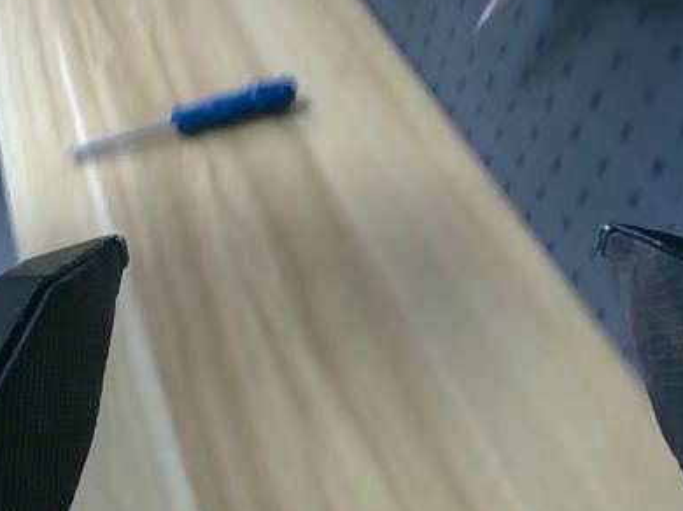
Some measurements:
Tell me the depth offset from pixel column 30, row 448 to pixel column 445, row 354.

Approx. 0.300 m.

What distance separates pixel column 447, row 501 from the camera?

Approx. 0.329 m.

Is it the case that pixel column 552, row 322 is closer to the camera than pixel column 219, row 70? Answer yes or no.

Yes.

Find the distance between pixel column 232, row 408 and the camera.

Approx. 0.337 m.

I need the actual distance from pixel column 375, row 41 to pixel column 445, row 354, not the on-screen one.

Approx. 0.265 m.

